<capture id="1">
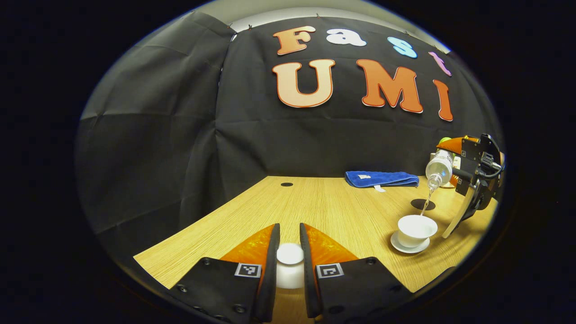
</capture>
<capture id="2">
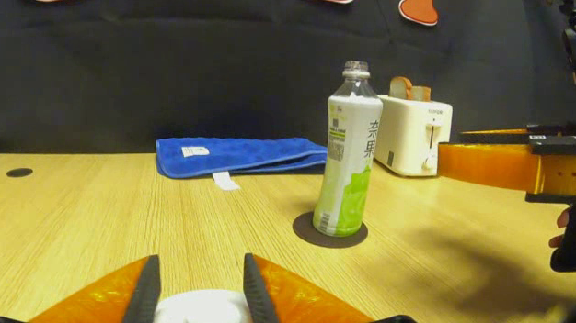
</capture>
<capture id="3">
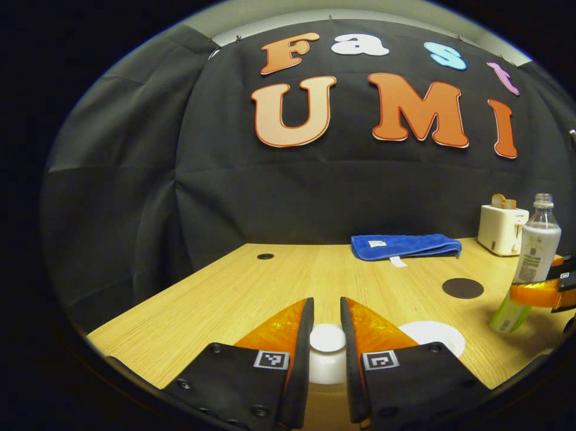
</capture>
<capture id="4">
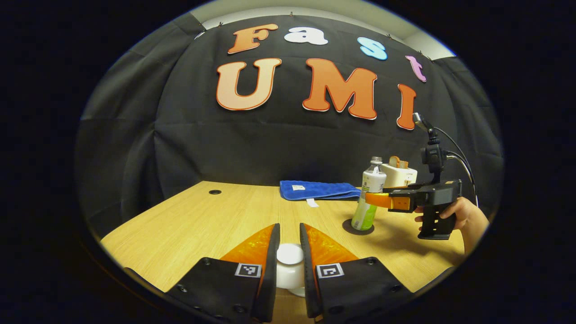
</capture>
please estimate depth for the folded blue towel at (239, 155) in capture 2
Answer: 58.2 cm
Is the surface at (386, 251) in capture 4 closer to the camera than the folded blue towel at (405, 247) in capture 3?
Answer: Yep
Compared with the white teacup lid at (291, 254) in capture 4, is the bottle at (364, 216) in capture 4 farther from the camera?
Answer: Yep
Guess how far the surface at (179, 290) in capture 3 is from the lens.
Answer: 35.9 cm
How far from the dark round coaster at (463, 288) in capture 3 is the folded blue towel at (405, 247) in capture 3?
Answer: 27.5 cm
